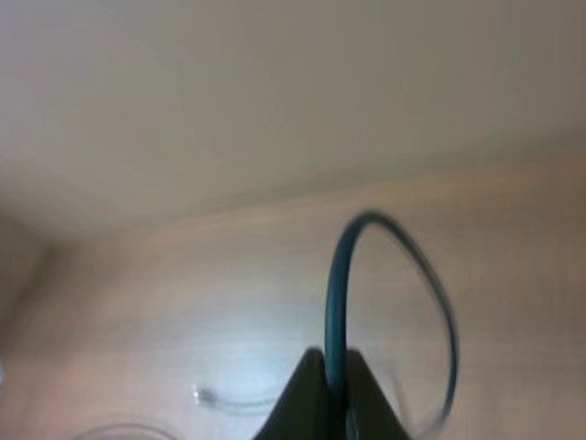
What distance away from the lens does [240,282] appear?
0.660 metres

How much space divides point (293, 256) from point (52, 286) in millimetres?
619

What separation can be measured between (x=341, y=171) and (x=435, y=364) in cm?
30.4

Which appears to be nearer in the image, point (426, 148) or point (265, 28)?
point (265, 28)

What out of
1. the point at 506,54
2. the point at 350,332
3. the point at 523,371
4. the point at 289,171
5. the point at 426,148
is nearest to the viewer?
the point at 523,371

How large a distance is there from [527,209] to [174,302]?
554mm

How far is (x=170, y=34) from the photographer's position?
1.604ft

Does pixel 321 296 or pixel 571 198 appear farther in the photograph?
pixel 321 296

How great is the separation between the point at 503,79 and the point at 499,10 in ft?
0.262

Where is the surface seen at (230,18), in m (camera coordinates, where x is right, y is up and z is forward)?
(-0.066, 0.217, 0.455)

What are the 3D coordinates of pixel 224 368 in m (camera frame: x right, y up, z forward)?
(-0.091, -0.201, 0.577)

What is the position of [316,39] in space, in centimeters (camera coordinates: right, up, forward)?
(2.7, 19.6, 44.9)

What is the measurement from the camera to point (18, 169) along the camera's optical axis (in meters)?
0.799

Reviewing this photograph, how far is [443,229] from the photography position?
1.723 feet

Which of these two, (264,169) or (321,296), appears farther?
(264,169)

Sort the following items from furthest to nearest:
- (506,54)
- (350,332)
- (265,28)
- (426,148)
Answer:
(426,148)
(350,332)
(265,28)
(506,54)

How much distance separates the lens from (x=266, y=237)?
2.274 feet

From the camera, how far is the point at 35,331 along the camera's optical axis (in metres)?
0.884

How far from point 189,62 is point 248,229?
30.1 cm

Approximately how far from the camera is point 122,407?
24.94 inches

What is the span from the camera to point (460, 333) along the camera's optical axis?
0.436 meters

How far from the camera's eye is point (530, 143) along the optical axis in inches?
19.47

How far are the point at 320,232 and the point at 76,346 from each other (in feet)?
1.627
